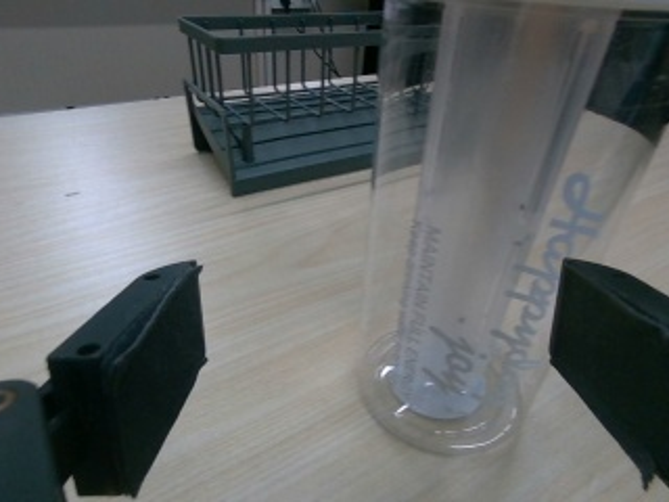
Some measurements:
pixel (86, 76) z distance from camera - 58.3 in
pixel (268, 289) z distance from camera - 9.8 in
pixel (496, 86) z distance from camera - 3.9 in
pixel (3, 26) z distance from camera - 51.5 in
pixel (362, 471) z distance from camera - 6.4 in
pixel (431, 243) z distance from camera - 5.0 in
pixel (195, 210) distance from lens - 12.4 in
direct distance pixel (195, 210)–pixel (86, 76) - 57.8 in
